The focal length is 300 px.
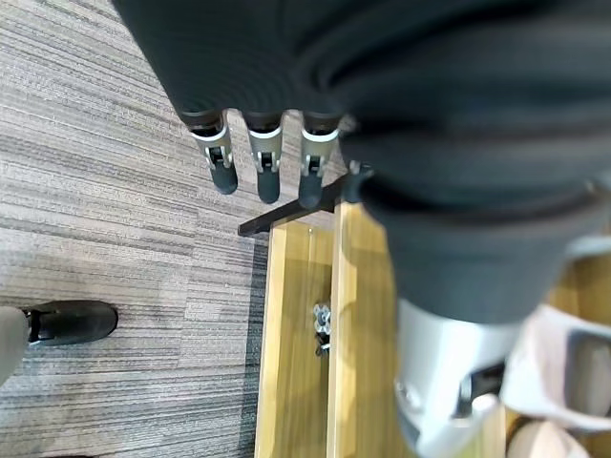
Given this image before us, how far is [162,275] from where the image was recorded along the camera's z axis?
1.734 ft

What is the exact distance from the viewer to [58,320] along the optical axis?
0.414 m

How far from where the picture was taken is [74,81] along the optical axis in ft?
1.614

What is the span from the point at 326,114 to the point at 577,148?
0.053 m

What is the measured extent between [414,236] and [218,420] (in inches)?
24.80

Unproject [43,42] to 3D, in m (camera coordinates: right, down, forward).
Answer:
(-0.438, -0.334, 0.474)

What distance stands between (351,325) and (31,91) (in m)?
0.608

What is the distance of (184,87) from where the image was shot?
0.071 metres

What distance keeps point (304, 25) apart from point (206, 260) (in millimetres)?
566

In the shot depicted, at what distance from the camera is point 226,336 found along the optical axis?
1.899 ft

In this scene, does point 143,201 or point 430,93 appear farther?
point 143,201

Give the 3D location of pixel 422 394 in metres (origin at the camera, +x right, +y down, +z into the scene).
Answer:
(0.034, 0.045, 0.091)

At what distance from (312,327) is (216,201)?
1.018ft

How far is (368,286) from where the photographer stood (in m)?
0.408

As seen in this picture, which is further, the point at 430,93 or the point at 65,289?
the point at 65,289

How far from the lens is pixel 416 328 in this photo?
75mm

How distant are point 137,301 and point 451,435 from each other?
1.745ft

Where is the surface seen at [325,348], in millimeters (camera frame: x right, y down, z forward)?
(24, 188, 548)

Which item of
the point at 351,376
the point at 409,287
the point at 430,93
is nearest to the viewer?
the point at 430,93

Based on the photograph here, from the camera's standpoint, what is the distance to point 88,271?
475 millimetres

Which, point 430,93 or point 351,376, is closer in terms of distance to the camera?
point 430,93

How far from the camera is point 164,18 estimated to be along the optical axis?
0.152ft

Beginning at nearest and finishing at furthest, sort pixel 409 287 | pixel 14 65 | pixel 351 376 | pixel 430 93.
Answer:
pixel 430 93, pixel 409 287, pixel 351 376, pixel 14 65
